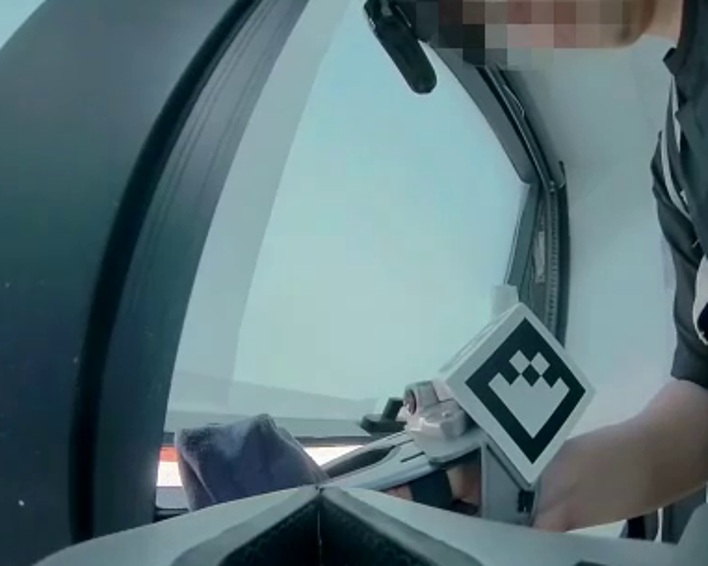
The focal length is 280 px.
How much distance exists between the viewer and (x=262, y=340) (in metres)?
0.334

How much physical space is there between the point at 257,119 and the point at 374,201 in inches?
8.17

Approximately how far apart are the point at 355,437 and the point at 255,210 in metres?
0.353

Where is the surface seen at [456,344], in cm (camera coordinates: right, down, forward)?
(24.8, 14.0, 65.6)

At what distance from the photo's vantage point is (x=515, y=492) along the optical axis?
3.90 inches

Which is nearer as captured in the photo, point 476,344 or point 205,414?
point 476,344

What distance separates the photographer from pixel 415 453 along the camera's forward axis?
0.432 feet

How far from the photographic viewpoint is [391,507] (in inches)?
2.85

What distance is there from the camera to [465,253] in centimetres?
64.6

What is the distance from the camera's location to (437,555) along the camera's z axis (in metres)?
0.048

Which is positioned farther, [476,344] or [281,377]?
[281,377]

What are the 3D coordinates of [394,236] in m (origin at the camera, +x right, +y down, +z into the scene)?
(0.069, -0.079, 0.487)

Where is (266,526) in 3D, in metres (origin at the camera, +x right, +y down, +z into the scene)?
(-0.024, 0.069, 0.058)

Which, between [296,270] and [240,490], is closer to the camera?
[240,490]

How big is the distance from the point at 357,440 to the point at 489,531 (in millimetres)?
380

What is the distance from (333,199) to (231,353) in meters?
0.249

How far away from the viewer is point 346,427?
40.4 cm

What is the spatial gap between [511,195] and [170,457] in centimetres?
99.2

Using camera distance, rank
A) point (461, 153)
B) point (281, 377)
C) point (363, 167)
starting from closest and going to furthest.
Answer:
point (281, 377) < point (363, 167) < point (461, 153)

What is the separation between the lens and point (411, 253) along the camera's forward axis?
51.9cm

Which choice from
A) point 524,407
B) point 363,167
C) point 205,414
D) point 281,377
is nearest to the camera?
point 524,407

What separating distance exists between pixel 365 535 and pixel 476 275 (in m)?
0.701

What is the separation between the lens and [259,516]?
0.063 m
